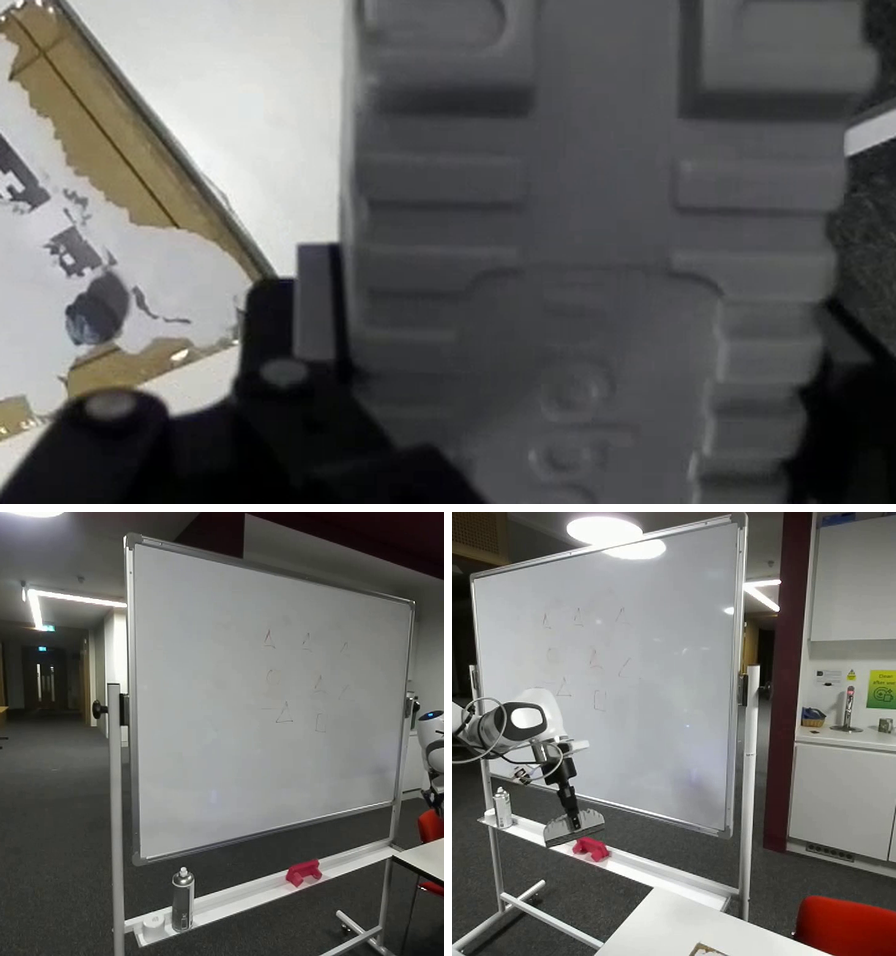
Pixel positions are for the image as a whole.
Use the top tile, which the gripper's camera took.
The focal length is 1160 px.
Q: Find the distance between the grey eraser seen at x=608, y=85 and the camera.
1) 12.9 centimetres 2) 8.8 centimetres
A: 1
Q: What is the distance between the camera and the surface at x=22, y=13?
1) 85.5 centimetres 2) 50.4 centimetres
A: 2
Q: Can you tell if the surface at x=660, y=380 is closer to the camera than the surface at x=218, y=197?
1) No 2) Yes
A: 2
Q: What's the z-distance of the surface at x=407, y=176 from the camera?
1) 18.2 centimetres 2) 13.0 centimetres
A: 2
Q: How far back from the lens is the surface at x=190, y=345?
1) 59.1 centimetres 2) 12.6 centimetres 3) 27.3 centimetres
A: 1
Q: Range to the surface at x=674, y=388?
1) 59.5 centimetres 2) 121.0 centimetres 3) 14.4 centimetres 4) 29.2 centimetres
A: 3
Q: The surface at x=391, y=52 — depth?
1) 5.0 centimetres 2) 12.4 centimetres 3) 7.8 centimetres 4) 19.7 centimetres
A: 2
